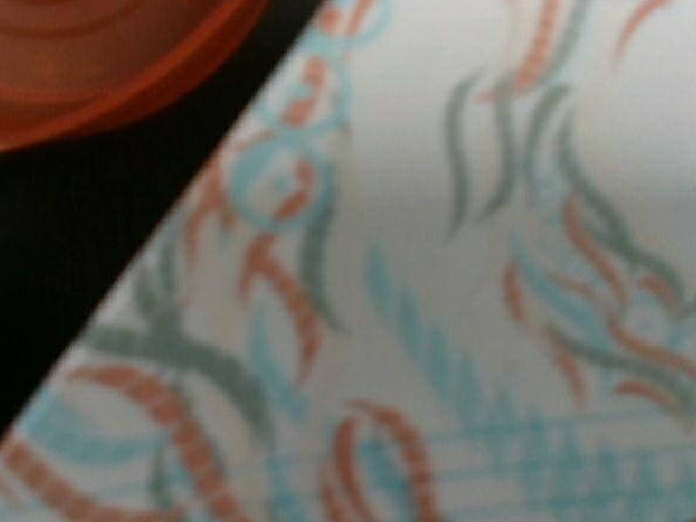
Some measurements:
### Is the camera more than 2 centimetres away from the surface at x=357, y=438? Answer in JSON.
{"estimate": true}

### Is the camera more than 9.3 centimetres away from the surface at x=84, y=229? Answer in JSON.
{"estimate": true}

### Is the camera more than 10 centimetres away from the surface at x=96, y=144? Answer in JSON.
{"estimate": true}

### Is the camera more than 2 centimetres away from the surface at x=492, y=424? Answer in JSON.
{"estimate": true}

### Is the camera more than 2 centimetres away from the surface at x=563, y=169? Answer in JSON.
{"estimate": true}

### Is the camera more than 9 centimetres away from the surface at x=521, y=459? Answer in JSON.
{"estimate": false}

